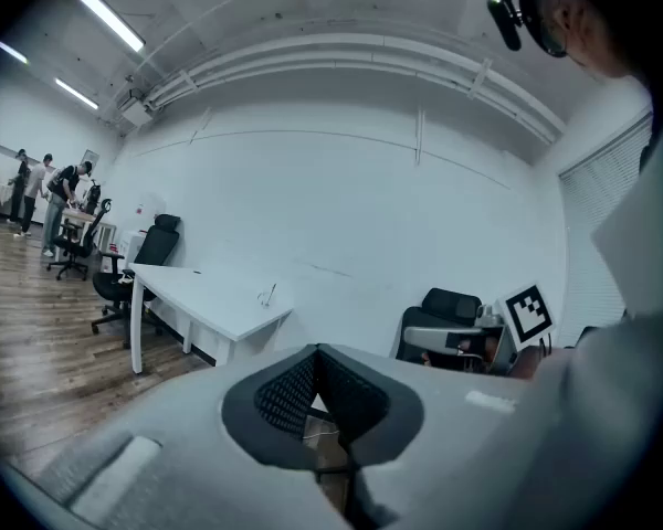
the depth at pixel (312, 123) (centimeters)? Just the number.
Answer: 122.9
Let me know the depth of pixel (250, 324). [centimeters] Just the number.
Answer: 61.6
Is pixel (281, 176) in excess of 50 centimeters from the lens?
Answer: Yep
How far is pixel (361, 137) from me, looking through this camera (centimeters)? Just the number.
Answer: 116.6
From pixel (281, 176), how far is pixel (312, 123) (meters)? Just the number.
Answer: 0.619
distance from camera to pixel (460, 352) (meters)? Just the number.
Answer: 0.165
